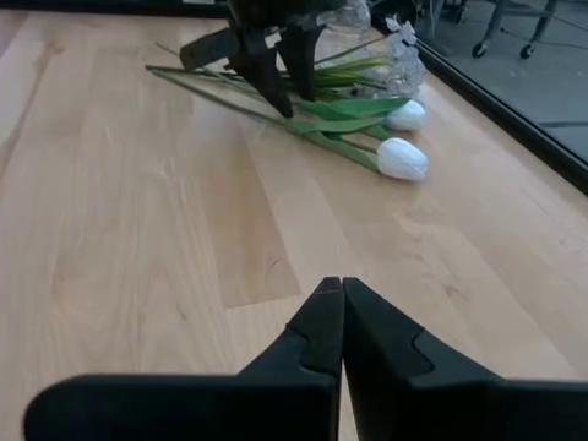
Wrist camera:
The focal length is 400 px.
**Question:** Are the camera and pixel 267,278 separated by more than 5 inches?
**Answer:** yes

**Question:** Are the camera and pixel 272,147 separated by more than 20 inches?
**Answer:** no

**Question:** Are the camera and pixel 537,119 separated by more than 200 inches?
**Answer:** no

**Question:** Are the camera and pixel 581,48 separated by more than 80 inches?
**Answer:** yes

**Question:** Are the camera and pixel 97,140 separated by more than 30 inches?
**Answer:** no

